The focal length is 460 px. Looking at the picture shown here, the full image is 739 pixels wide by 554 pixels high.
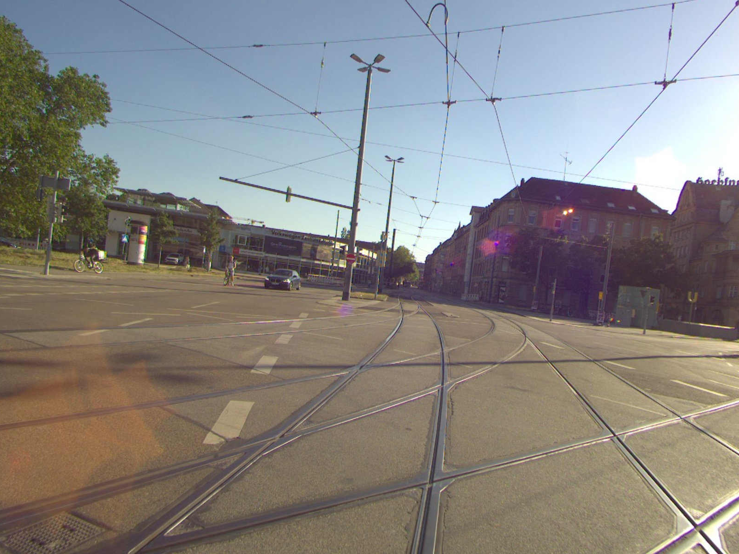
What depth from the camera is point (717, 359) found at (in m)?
17.5

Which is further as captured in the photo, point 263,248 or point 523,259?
point 263,248

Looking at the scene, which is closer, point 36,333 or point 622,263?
point 36,333

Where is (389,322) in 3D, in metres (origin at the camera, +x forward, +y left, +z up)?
(16.99, -0.75, -1.63)

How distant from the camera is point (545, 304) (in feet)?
195

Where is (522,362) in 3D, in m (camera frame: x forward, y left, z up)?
(10.50, -3.62, -1.95)

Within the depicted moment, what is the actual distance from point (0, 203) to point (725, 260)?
91.1 meters

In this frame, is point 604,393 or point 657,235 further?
point 657,235

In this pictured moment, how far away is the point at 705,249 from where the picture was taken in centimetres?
7205

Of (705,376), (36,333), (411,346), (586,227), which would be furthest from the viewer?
(586,227)

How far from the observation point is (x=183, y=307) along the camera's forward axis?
1333 centimetres

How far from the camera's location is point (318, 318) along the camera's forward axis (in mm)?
15413

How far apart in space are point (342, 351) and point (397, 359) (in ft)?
3.71

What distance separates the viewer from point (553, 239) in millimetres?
56092

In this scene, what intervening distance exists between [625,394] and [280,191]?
75.2ft

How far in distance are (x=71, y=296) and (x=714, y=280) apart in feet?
279

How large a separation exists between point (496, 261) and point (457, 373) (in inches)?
2487

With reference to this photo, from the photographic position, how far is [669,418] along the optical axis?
652cm

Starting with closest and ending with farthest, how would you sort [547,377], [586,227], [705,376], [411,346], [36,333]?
1. [36,333]
2. [547,377]
3. [411,346]
4. [705,376]
5. [586,227]

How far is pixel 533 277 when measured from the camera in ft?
196

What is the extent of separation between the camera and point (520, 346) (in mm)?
14074

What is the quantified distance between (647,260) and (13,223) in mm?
67280

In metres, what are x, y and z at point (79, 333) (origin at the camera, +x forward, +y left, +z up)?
(7.89, 4.80, -0.91)
